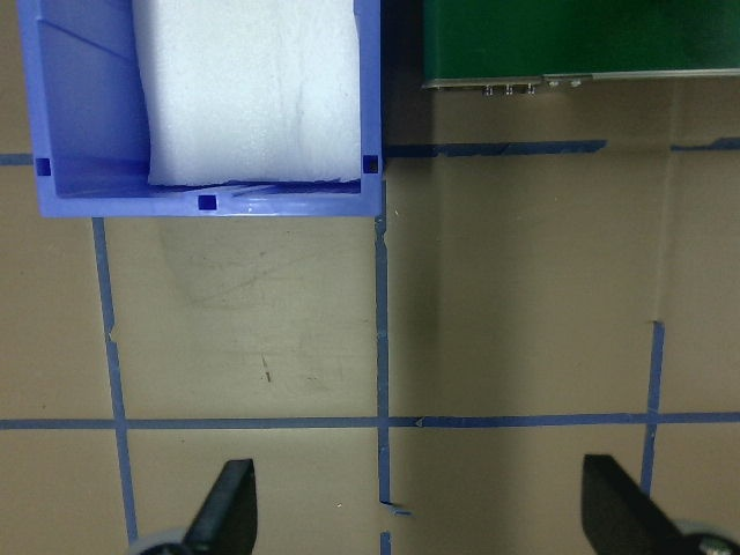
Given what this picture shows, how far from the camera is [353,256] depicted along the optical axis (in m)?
0.450

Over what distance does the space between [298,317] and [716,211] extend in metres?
0.358

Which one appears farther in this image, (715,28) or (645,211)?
(645,211)

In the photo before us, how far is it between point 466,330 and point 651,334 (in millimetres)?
159

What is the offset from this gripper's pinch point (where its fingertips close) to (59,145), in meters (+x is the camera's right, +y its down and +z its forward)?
(-0.197, -0.136, 0.153)

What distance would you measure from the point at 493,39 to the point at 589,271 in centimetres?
20.7

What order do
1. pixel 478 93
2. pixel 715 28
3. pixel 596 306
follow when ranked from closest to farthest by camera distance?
1. pixel 715 28
2. pixel 478 93
3. pixel 596 306

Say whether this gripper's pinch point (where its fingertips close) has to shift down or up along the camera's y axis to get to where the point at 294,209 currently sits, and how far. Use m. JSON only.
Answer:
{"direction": "up", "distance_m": 0.097}

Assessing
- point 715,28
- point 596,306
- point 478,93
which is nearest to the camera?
point 715,28

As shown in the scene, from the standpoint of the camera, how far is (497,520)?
0.498 meters

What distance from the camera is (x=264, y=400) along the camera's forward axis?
18.81 inches

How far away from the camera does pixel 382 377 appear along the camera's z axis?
47.1 centimetres

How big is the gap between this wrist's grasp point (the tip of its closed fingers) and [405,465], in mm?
347

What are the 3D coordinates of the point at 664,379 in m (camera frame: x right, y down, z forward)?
(0.253, 0.090, 0.468)

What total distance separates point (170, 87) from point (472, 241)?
0.869ft

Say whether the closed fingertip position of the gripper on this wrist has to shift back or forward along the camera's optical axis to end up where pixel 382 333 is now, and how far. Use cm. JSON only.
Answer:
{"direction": "forward", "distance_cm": 30.3}

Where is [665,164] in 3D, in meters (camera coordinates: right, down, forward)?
(0.234, -0.090, 0.431)

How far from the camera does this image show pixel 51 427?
486 millimetres

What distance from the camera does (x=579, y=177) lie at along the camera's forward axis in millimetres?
435

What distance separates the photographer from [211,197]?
303 millimetres

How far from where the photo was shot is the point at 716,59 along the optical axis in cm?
35.7

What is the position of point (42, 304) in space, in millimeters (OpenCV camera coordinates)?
(-289, 24, 463)

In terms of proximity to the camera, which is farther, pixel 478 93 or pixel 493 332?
pixel 493 332

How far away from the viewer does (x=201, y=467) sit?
0.492m

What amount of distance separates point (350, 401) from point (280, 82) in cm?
27.3

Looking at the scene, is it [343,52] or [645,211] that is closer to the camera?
[343,52]

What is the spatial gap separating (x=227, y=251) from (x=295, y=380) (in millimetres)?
128
